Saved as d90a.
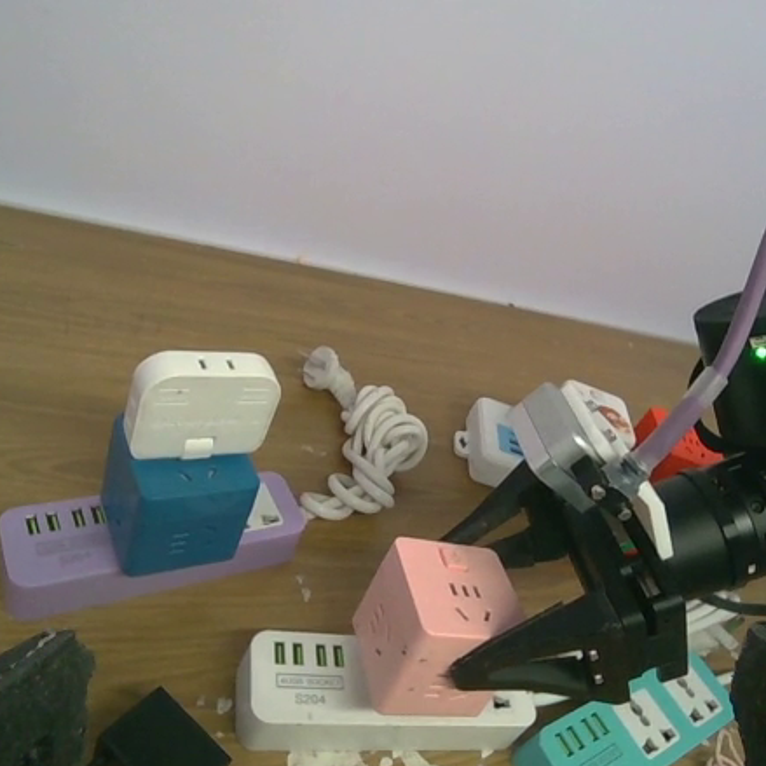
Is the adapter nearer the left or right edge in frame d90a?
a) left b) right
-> a)
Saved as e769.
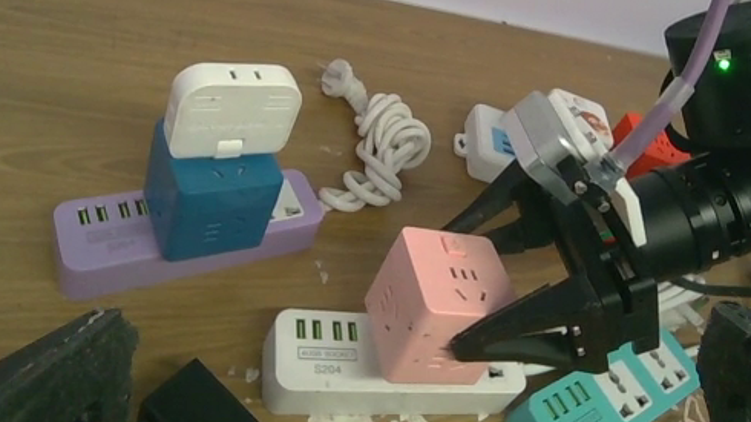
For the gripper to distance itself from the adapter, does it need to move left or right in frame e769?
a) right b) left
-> a)
